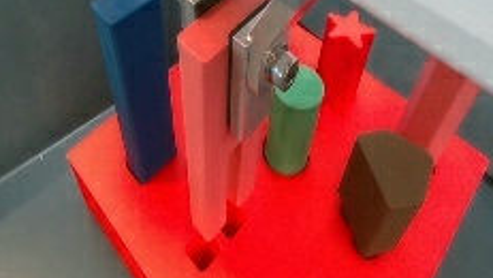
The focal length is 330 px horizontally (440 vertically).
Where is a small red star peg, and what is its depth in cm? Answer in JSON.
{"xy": [348, 41], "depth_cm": 23.8}
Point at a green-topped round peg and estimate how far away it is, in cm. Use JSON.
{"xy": [295, 112], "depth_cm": 20.7}
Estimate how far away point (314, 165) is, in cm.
24.9
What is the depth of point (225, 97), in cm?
13.2
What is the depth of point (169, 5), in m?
0.35
